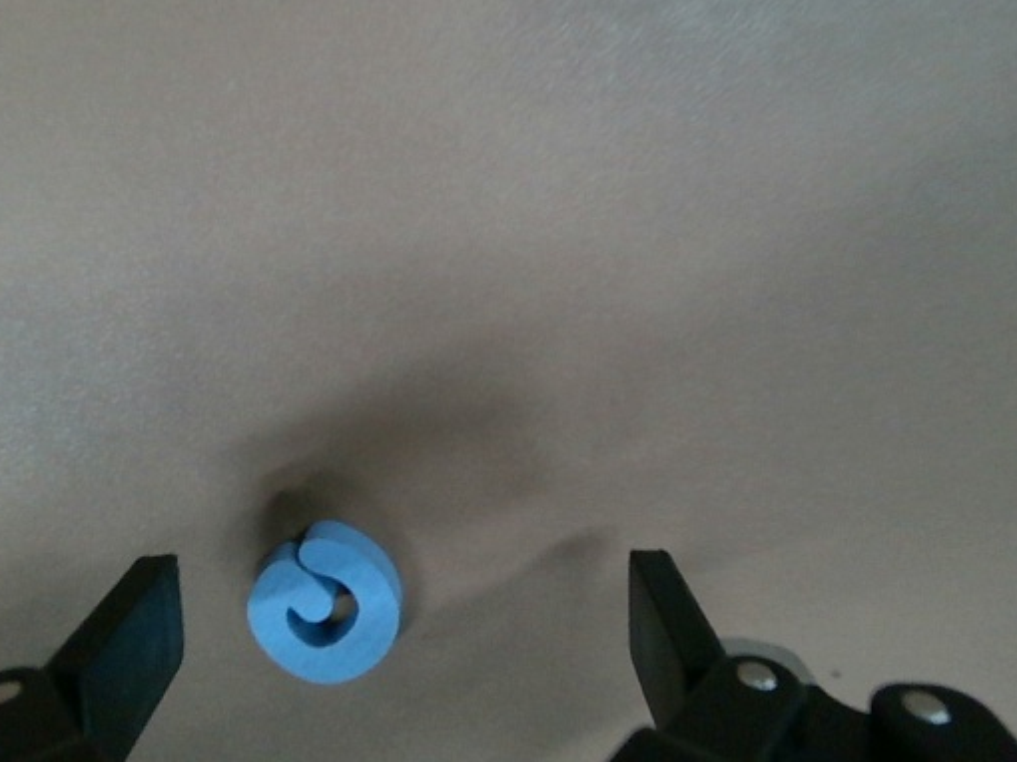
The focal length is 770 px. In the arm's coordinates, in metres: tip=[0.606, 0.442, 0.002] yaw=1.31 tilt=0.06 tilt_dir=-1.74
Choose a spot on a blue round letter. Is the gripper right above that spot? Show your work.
Blue round letter: at (326, 605)
Where the gripper would land: (404, 567)
Error right in the picture ~ -0.016 m
Error up in the picture ~ -0.006 m
Picture right, in the arm's axes = (cos(yaw), sin(yaw)) = (cos(1.31), sin(1.31)) = (0.258, 0.966)
Picture up, in the arm's axes = (-sin(yaw), cos(yaw)) = (-0.966, 0.258)
Move = error right * picture right + error up * picture up = -0.016 * (0.258, 0.966) + (-0.006) * (-0.966, 0.258) = (0.002, -0.017) m
Goal = tip + move = (0.606, 0.442) + (0.002, -0.017) = (0.608, 0.425) m
Length of the move = sqrt(0.002**2 + (-0.017)**2) = 0.017 m
Lined up (within 0.02 m)? 0.017 < 0.02, so yes
